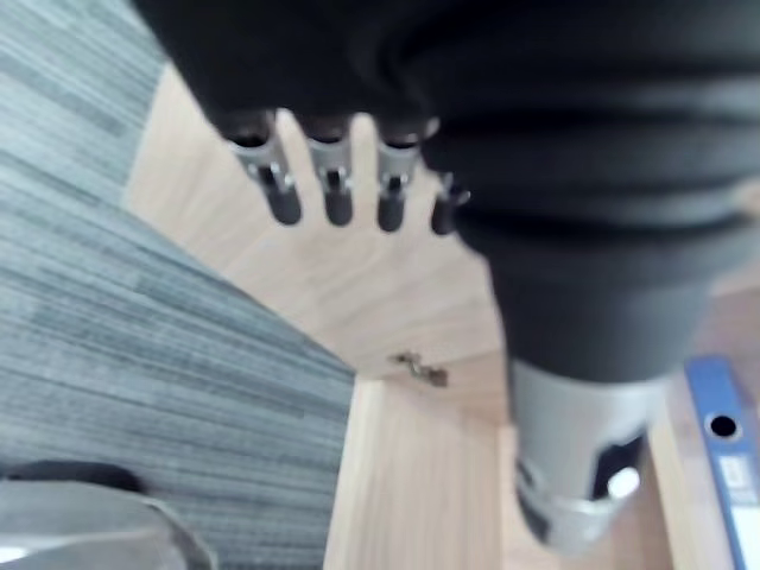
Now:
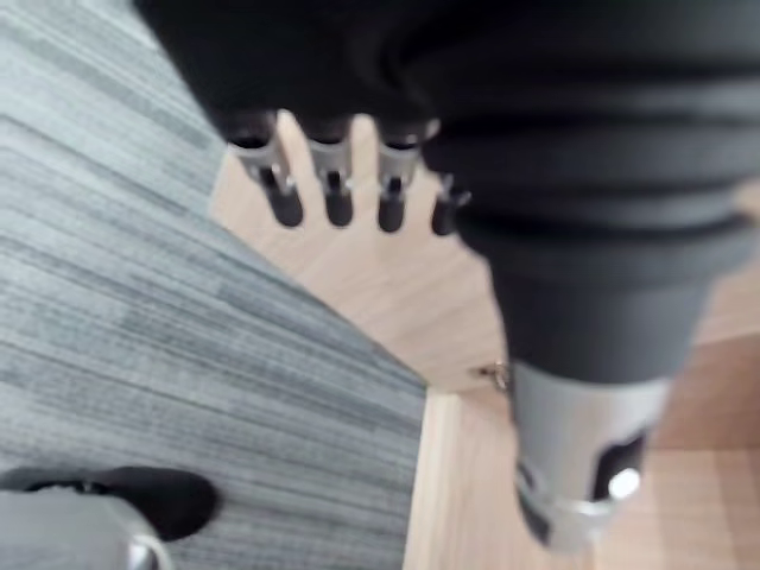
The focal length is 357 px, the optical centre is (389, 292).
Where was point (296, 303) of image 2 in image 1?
[222, 296]
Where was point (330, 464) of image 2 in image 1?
[258, 450]
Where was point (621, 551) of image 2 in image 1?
hidden
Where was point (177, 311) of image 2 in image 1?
[93, 305]
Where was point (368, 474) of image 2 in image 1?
[296, 456]
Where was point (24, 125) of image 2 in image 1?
out of view
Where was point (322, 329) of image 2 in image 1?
[250, 321]
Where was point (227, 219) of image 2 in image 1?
[146, 212]
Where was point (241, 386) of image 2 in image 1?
[165, 379]
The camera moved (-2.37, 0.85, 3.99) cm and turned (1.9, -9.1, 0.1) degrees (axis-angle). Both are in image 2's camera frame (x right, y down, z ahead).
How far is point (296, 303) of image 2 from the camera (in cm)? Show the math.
Match in image 1: (222, 296)
Lens distortion: small
Without the rotation = (222, 296) rotated by (-1.9, 9.1, -0.1) degrees = (287, 308)
Shift in x = 287 − 296 = -9 px, too small to triangulate
Depth ≈ 51.2 cm
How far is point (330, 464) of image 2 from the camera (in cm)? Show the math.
Match in image 1: (258, 450)
Lens distortion: small
Without the rotation = (258, 450) rotated by (-1.9, 9.1, -0.1) degrees = (318, 457)
Shift in x = 318 − 330 = -12 px
Pixels from centre = 318 − 389 = -71 px
Depth = (focal length × move right − pixels from centre × move ahead) / shift = (357 × (-2.37) − (-71) × 3.99) / (-12) = (-846.09 − (-283.29)) / (-12) = -562.8 / (-12) = 46.9 cm
